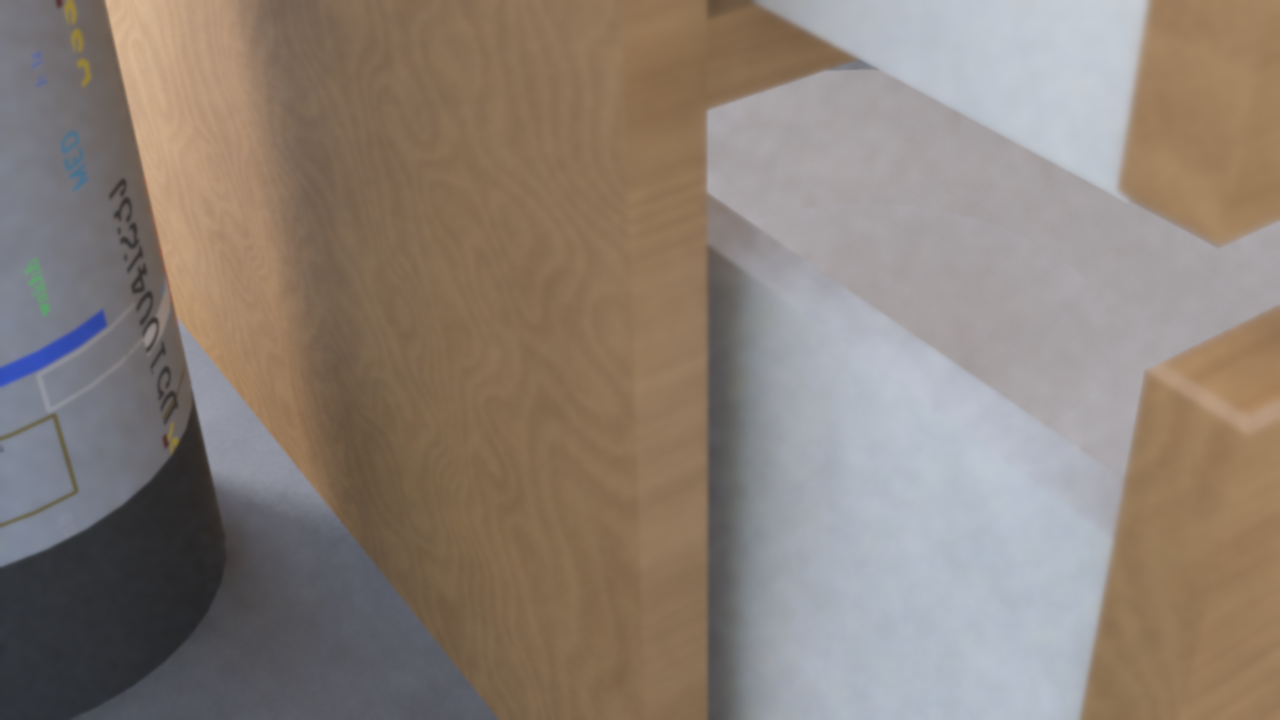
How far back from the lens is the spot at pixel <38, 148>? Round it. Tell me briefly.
Around 26 cm.

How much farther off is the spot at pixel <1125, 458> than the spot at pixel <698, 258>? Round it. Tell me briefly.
The spot at pixel <1125, 458> is 11 cm farther back.

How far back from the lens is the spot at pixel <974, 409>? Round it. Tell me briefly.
The depth is 19 cm.

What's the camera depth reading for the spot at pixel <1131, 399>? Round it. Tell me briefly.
The camera is 34 cm from the spot at pixel <1131, 399>.

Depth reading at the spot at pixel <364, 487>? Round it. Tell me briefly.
33 cm from the camera.

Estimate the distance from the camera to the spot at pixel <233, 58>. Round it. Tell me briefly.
30 cm.

